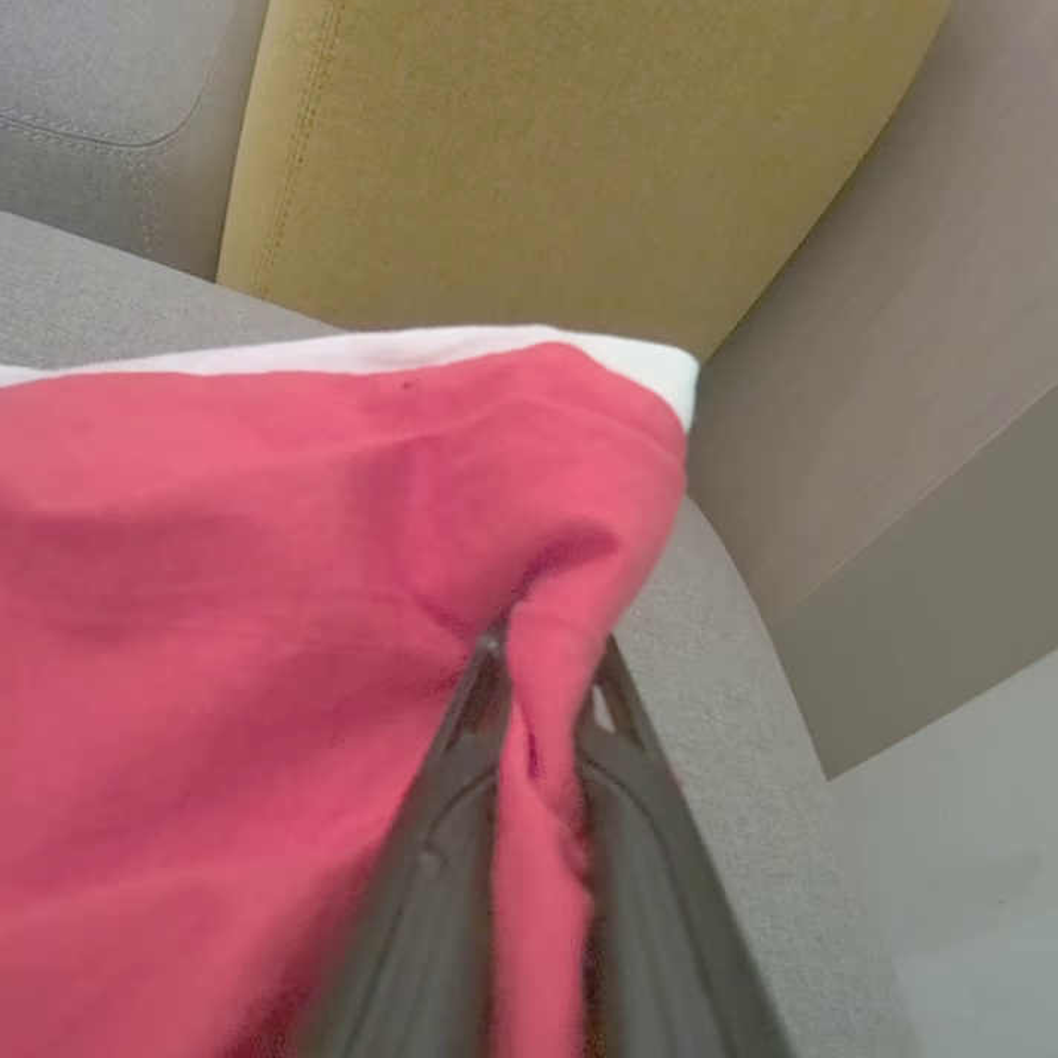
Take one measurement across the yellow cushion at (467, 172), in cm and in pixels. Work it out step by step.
Actual span ~ 34.3 cm
Edge pixels: (235, 172), (849, 172)
Span in pixels = 849 - 235 = 614 px
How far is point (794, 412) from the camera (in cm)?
44.9
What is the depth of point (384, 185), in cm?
37.0
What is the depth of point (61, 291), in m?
0.261
